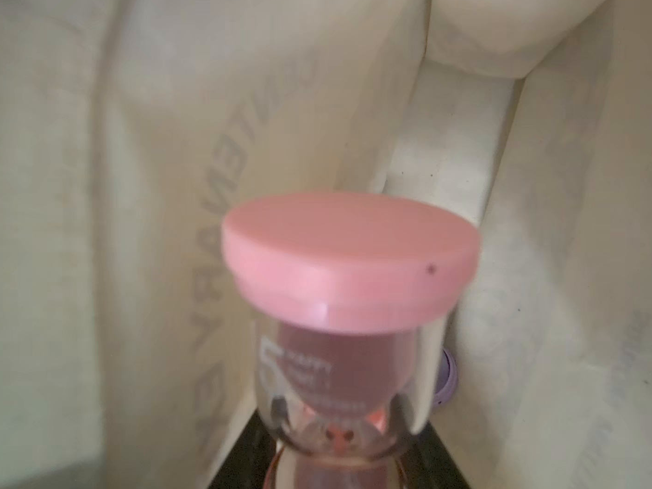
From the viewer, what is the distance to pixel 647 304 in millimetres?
103

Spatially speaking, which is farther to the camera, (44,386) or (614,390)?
(614,390)

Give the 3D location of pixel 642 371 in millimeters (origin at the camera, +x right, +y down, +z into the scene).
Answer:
(113, 42, 104)

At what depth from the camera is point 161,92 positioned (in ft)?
0.18

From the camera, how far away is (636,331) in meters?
0.11

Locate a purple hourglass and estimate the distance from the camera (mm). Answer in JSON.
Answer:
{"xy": [448, 374], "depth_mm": 197}

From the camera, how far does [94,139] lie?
50mm

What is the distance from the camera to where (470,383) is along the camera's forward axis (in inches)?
7.28

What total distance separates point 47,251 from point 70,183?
10mm

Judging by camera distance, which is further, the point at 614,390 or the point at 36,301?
the point at 614,390

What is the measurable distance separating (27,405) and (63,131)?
4.2cm

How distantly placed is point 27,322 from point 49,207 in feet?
0.06

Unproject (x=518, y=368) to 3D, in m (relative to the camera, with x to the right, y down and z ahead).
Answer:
(0.099, 0.059, 0.154)

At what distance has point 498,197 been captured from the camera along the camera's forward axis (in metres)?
0.19

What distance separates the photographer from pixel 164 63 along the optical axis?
55mm

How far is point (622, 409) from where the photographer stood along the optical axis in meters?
0.11

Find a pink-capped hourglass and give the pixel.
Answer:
[349, 253]

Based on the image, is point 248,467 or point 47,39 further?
point 248,467

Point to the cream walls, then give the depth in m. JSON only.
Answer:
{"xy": [58, 148], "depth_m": 0.048}

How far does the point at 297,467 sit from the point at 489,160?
201 millimetres
